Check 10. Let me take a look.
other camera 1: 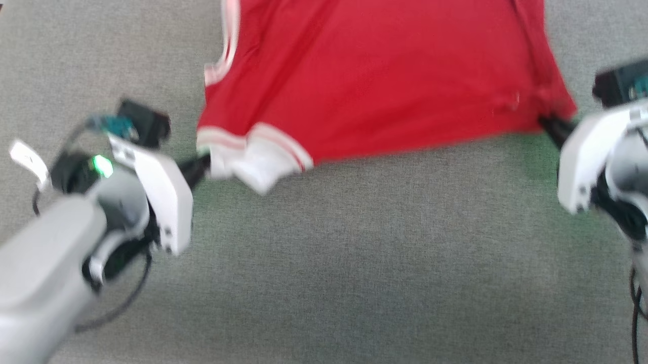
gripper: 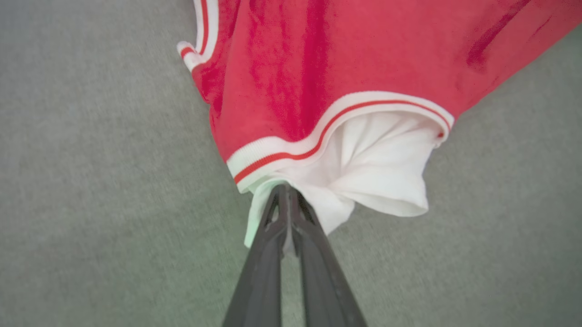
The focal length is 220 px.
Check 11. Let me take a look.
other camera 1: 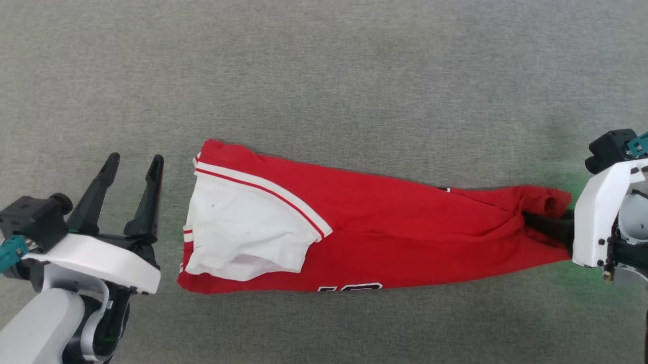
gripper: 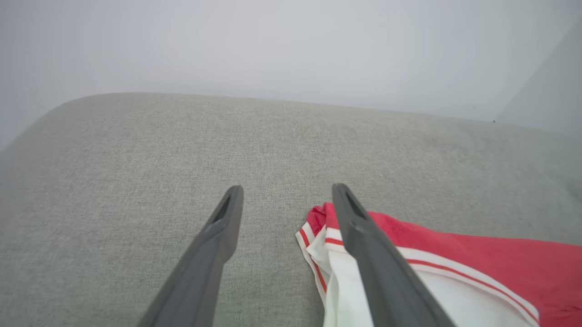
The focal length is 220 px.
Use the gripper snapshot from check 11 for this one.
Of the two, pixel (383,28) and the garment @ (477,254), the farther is pixel (383,28).
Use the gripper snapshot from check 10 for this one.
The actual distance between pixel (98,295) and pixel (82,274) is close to nineteen millimetres.
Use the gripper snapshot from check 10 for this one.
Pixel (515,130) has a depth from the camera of one hundred seventy millimetres.
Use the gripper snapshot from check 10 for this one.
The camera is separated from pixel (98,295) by one hundred thirty-nine millimetres.
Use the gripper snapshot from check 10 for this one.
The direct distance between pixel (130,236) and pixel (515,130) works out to two hundred ninety-six millimetres.
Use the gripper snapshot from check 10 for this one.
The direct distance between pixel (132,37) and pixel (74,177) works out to one hundred thirty-one millimetres.
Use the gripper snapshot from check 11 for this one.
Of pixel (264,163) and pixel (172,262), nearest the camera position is pixel (172,262).
